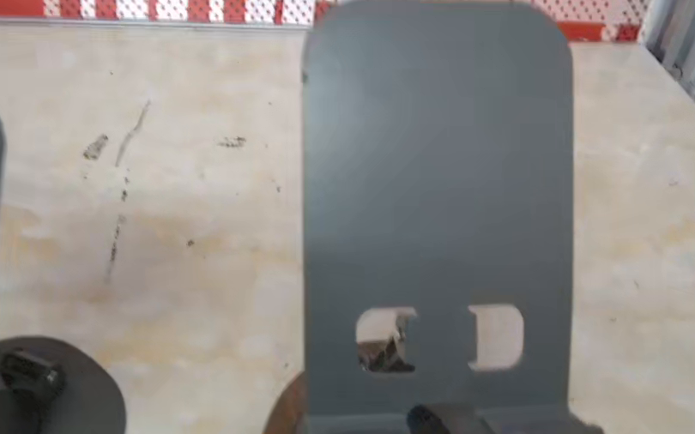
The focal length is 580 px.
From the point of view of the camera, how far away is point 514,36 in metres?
0.141

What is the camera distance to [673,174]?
0.332 meters

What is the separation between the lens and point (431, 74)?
0.138 m

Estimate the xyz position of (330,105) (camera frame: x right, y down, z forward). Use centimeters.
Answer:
(-0.4, -2.4, 13.4)

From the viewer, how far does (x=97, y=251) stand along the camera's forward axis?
25.9cm

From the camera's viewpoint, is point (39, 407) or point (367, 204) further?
point (39, 407)

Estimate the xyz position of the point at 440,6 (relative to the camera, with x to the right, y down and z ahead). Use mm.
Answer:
(22, -47, 138)

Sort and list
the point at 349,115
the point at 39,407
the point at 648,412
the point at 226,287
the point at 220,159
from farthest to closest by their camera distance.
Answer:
the point at 220,159 > the point at 226,287 > the point at 648,412 > the point at 39,407 > the point at 349,115

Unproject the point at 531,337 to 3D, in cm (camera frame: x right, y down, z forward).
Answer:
(4.5, 2.8, 14.4)

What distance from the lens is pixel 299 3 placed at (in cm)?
48.9

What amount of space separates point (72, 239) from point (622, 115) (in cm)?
33.0

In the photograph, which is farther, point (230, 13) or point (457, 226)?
point (230, 13)

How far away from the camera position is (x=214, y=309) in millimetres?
240

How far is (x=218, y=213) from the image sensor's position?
28.4 cm

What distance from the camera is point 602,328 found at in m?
0.248

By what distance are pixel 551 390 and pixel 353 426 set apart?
5.0cm

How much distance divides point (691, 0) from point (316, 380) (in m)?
0.457

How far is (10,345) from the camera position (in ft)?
0.717

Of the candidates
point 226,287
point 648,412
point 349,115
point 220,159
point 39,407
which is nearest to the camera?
point 349,115

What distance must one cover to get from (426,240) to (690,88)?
449 millimetres

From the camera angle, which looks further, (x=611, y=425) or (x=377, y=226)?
(x=611, y=425)

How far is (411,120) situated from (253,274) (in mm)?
139

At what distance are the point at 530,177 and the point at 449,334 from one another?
41mm
